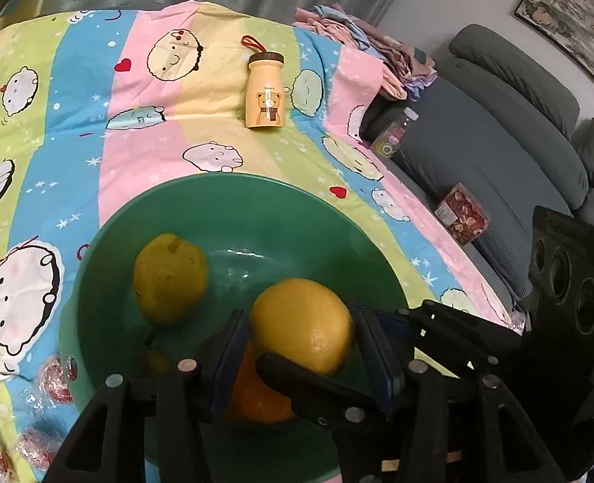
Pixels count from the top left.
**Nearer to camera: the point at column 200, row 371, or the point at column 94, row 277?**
The point at column 200, row 371.

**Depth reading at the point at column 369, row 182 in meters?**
0.480m.

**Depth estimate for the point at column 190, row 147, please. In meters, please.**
0.311m.

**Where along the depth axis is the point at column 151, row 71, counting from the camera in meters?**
0.286m.

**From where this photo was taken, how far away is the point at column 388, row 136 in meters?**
0.614m.

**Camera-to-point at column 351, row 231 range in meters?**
0.205m.

